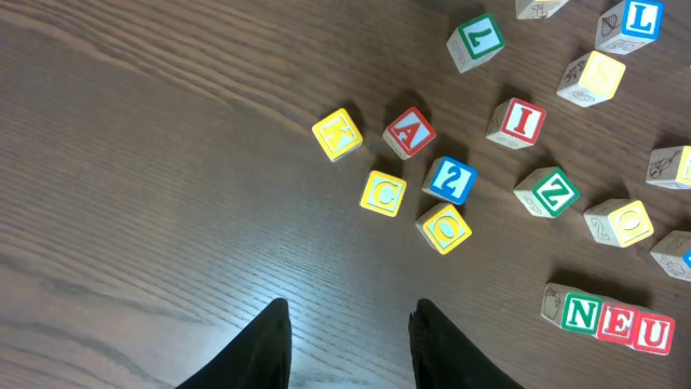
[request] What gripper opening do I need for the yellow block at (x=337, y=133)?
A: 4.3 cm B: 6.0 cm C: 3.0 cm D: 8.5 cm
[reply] C
